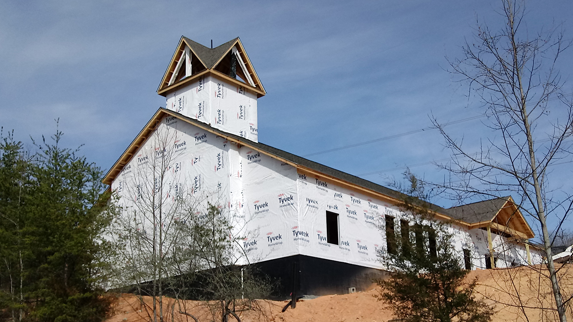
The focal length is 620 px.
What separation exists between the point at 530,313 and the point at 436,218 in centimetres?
866

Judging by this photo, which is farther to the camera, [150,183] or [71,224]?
[150,183]

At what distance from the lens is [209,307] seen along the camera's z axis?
813 inches

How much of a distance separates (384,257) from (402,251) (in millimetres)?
852

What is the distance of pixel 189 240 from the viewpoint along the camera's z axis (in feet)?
73.9

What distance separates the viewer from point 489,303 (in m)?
23.5

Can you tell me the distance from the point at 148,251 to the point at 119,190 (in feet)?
42.5

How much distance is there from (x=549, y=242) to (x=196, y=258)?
1258cm

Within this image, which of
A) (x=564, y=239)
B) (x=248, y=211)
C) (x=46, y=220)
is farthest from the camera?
(x=248, y=211)

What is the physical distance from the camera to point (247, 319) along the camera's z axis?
22.7 m

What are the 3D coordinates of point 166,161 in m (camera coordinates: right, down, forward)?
(-5.90, 0.04, 30.80)

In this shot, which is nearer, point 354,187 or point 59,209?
point 59,209

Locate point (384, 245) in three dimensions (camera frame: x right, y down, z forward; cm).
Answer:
(483, 419, 3017)

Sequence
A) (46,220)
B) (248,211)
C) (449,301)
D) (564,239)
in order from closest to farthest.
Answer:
1. (564,239)
2. (449,301)
3. (46,220)
4. (248,211)

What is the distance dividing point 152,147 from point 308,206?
10.8m

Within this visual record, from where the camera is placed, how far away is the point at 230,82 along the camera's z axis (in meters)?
35.9

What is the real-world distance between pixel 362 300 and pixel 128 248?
10.6m

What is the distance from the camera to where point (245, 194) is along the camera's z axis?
29673 mm

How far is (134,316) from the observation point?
26776 mm

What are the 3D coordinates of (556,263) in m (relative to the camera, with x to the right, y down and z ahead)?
(12.41, 4.70, 27.51)

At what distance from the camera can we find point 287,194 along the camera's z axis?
91.5 ft

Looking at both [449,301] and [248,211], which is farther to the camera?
[248,211]

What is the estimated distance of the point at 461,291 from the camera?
14334 millimetres
